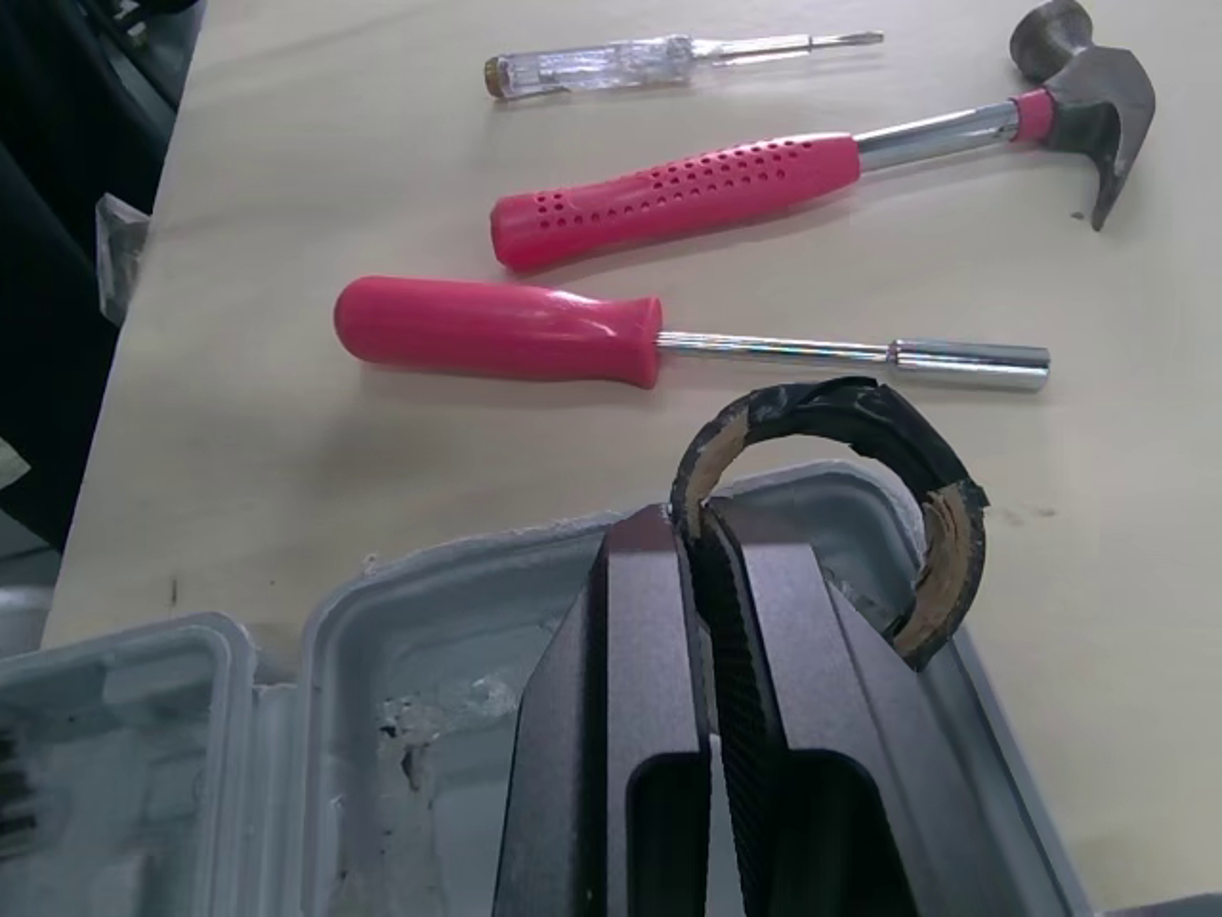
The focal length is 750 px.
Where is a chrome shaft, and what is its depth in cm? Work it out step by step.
Location: (1012, 367)
Opposite edges: (657, 341), (1049, 370)
Span in the image = √((1049 - 657)² + (370 - 341)²) = 393 px
Actual span ≈ 9.5 cm
Distance from the camera = focal length × actual span / span in the image = 750 × 9.5 / 393 = 18.1 cm
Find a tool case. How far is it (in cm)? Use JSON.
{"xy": [184, 778], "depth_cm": 15.6}
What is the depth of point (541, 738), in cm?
6.3
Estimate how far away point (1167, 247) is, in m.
0.20
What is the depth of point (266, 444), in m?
0.22
